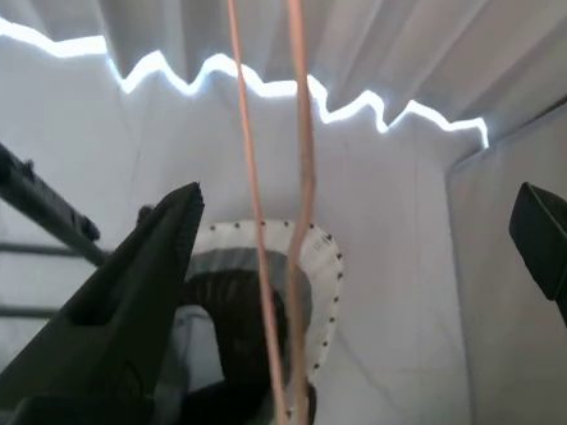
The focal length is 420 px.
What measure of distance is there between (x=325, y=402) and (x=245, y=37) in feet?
3.101

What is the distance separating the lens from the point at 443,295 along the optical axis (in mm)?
1162

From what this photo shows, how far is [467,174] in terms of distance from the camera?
1.214 m

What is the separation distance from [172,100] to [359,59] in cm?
52.8

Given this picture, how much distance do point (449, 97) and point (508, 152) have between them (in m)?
0.249

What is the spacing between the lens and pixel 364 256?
3.803ft

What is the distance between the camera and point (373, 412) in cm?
104.8

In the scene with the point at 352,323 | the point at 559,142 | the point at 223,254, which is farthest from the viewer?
the point at 352,323

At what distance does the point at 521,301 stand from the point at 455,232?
30.7 centimetres

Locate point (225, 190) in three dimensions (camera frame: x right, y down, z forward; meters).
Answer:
(-0.155, -0.061, 1.147)

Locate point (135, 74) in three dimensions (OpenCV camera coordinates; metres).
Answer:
(-0.406, -0.378, 1.177)

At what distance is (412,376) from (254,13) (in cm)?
100.2

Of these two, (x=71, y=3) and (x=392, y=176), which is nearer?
(x=71, y=3)

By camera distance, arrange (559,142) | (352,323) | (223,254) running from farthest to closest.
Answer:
(352,323) > (559,142) > (223,254)

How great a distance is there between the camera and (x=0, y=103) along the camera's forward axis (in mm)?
1109

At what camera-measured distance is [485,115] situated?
1.252 metres

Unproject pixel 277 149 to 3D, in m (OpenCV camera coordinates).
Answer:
(-0.018, -0.183, 1.207)

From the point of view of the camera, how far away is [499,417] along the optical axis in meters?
0.991

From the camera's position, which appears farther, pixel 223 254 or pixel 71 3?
pixel 71 3

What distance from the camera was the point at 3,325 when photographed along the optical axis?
0.977 metres

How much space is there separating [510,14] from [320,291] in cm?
72.7

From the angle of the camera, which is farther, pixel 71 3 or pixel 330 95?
pixel 330 95

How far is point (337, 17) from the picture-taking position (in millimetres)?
958
